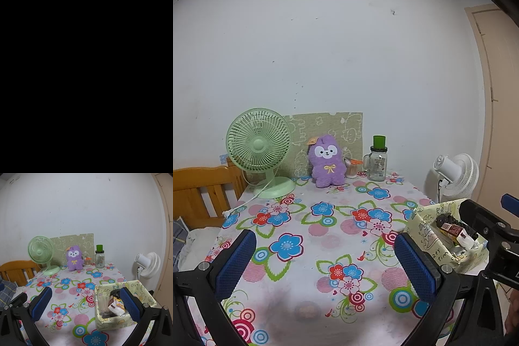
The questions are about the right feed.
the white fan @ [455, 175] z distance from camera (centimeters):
69
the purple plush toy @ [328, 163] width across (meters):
0.13
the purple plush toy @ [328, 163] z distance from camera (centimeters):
65
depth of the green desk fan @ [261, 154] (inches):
19
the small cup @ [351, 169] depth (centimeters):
71
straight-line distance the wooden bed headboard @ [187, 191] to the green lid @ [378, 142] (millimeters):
982
